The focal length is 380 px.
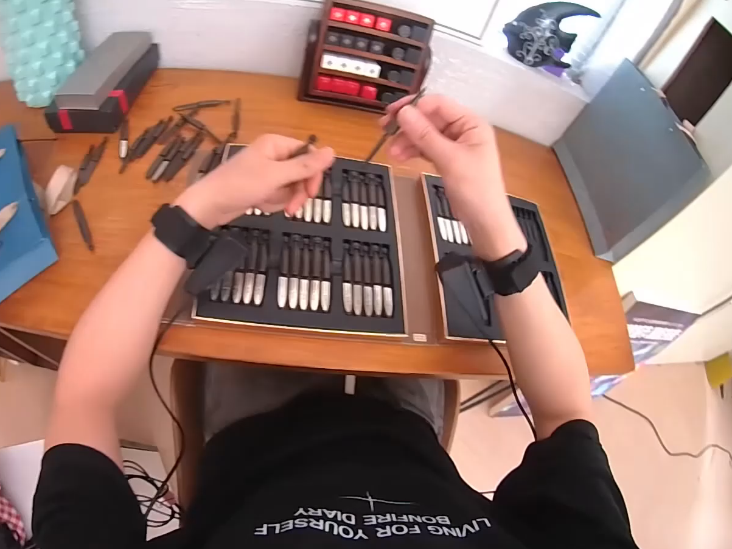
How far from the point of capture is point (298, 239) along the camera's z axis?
1.379ft

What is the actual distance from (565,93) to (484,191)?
0.546 m

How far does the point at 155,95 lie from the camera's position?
0.484 m

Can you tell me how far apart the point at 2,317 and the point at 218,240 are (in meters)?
0.298

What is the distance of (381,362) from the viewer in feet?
1.320

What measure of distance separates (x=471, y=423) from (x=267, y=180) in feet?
3.498

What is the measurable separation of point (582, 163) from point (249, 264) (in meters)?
0.680

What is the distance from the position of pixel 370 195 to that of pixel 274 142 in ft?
0.605

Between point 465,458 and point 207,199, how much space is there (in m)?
0.989

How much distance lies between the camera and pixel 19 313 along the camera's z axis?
0.284m

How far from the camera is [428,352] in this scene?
0.420 m

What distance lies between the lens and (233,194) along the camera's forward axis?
0.986 feet

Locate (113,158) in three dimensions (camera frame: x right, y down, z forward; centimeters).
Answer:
(-33.8, -16.4, 40.9)

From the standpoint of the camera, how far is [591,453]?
27.5 centimetres

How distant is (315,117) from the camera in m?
0.556

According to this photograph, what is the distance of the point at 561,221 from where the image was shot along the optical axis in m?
0.611

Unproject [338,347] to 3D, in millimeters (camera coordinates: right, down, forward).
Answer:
(-28, 75, 383)

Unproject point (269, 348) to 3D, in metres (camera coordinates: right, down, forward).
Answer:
(-0.095, 0.074, 0.360)
